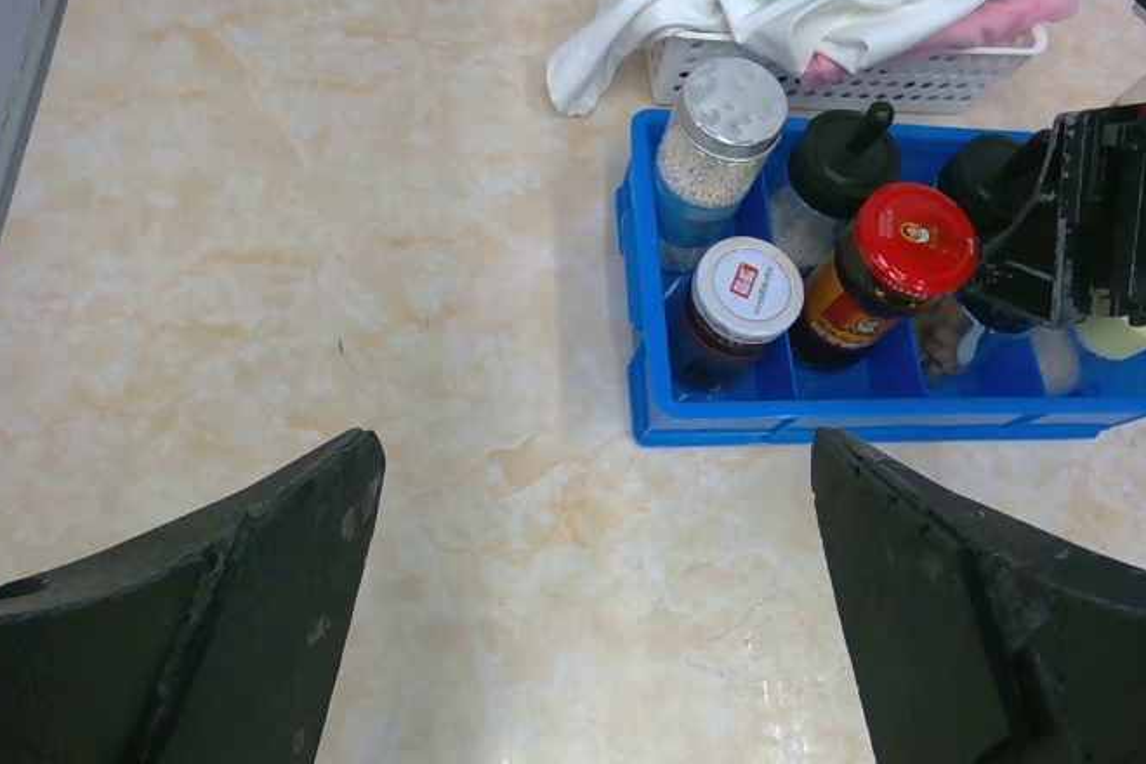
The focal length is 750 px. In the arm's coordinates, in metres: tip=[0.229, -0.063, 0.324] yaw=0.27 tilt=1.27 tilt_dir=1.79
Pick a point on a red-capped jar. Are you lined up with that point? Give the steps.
Red-capped jar: pixel (905, 256)
Spot straight below the gripper: (510, 586)
Offset right in the picture ≈ 0.187 m
Offset up in the picture ≈ 0.153 m
Picture right, in the arm's axes = (cos(yaw), sin(yaw)) = (cos(0.27), sin(0.27)) = (0.964, 0.267)
Picture up, in the arm's axes = (-sin(yaw), cos(yaw)) = (-0.267, 0.964)
Move = offset right × picture right + offset up × picture up = 0.187 × (0.964, 0.267) + 0.153 × (-0.267, 0.964) = (0.139, 0.197) m
Goal = tip + move = (0.229, -0.063) + (0.139, 0.197) = (0.368, 0.134) m
Length of the move = √(0.139² + 0.197²) = 0.241 m
Lined up (within 0.02 m)? 0.241 ≥ 0.02, so no
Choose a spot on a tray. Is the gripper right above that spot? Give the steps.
Tray: pixel (789, 400)
Spot straight below the gripper: (510, 586)
Offset right in the picture ≈ 0.158 m
Offset up in the picture ≈ 0.105 m
Picture right, in the arm's axes = (cos(yaw), sin(yaw)) = (cos(0.27), sin(0.27)) = (0.964, 0.267)
Picture up, in the arm's axes = (-sin(yaw), cos(yaw)) = (-0.267, 0.964)
Move = offset right × picture right + offset up × picture up = 0.158 × (0.964, 0.267) + 0.105 × (-0.267, 0.964) = (0.124, 0.143) m
Goal = tip + move = (0.229, -0.063) + (0.124, 0.143) = (0.353, 0.080) m
Length of the move = √(0.124² + 0.143²) = 0.189 m
Lined up (within 0.02 m)? 0.189 ≥ 0.02, so no
